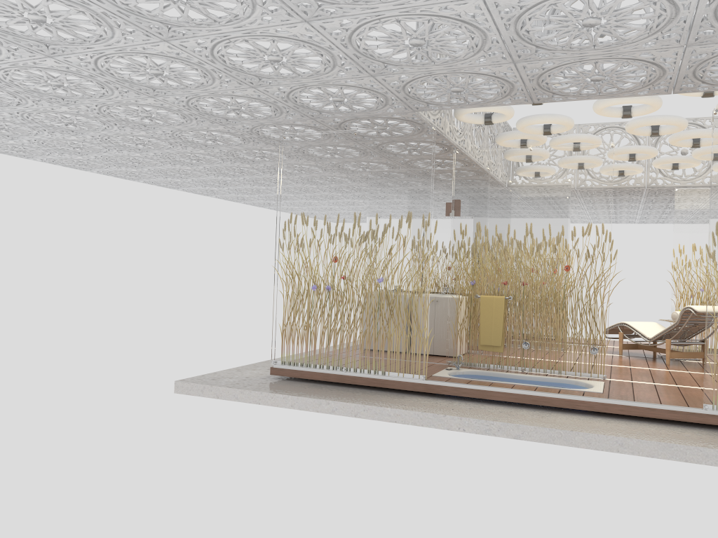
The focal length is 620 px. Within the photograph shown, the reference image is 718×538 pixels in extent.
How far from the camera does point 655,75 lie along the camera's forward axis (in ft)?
16.8

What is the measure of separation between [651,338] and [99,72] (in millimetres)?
7544

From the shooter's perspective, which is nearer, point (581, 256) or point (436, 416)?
point (436, 416)

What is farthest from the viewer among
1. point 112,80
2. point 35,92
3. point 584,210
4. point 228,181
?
point 228,181

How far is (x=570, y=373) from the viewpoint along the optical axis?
6.96 meters

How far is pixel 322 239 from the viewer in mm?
6804

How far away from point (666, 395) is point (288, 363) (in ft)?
12.7

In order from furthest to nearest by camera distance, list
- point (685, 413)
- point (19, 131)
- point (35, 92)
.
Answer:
point (19, 131) → point (35, 92) → point (685, 413)

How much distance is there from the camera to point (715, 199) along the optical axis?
5349 mm

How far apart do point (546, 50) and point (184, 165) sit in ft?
24.3

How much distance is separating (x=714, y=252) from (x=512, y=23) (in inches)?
109

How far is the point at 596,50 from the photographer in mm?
4626

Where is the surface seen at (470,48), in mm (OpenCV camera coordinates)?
(846, -1667, 4701)

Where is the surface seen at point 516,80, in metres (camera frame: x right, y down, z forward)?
(1.36, -1.64, 5.38)

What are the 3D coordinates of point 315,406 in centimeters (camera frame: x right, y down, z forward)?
(-43, 134, 605)

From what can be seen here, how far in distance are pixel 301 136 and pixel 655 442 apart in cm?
458

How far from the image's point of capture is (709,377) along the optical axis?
210 inches

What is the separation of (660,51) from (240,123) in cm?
458

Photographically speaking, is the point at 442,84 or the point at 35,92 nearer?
the point at 442,84

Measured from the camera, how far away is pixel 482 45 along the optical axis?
15.1 feet

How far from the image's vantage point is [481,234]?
738 centimetres

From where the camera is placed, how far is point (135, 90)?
6113 millimetres

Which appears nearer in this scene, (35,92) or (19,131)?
(35,92)
